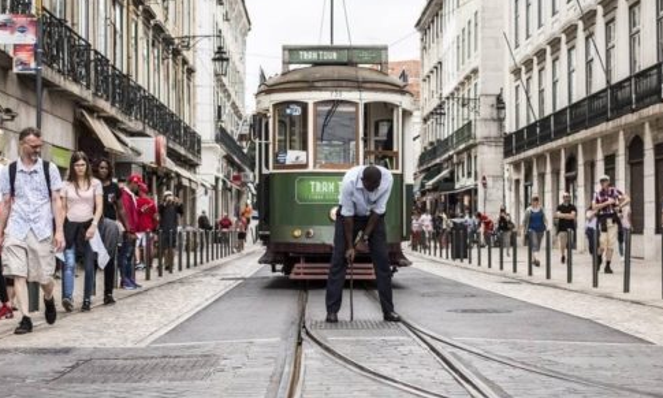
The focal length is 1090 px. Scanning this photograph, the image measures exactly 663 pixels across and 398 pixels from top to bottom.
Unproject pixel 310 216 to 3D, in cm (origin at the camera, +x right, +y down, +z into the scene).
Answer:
(-28, 25, 1522)

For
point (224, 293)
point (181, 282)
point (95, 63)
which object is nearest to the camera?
point (224, 293)

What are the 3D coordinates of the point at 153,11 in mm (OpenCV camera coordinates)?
(-5864, -6182, 36219)

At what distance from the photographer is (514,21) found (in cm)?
4759

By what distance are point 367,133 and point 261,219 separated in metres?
1.97

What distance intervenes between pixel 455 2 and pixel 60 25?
42.9 metres

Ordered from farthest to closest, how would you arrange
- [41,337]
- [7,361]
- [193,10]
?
[193,10] > [41,337] > [7,361]

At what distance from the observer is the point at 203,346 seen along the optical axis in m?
8.26

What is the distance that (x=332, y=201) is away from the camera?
15.2 metres

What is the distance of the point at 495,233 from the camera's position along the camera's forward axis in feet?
112

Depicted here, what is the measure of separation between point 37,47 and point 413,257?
20.7 meters

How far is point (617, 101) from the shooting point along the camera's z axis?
31.4 metres

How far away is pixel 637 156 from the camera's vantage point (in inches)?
1211

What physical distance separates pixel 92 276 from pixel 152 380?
5.99m

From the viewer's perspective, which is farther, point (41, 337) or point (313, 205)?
point (313, 205)

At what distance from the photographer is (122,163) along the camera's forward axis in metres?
30.8

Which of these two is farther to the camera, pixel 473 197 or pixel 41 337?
pixel 473 197

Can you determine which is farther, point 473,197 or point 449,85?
point 449,85

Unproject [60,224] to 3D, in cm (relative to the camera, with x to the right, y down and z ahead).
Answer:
(-240, 23, 975)

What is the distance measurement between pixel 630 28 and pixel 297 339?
991 inches

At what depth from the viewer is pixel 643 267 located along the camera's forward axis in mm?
23817

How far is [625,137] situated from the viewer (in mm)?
31274

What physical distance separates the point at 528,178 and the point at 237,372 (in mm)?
39223
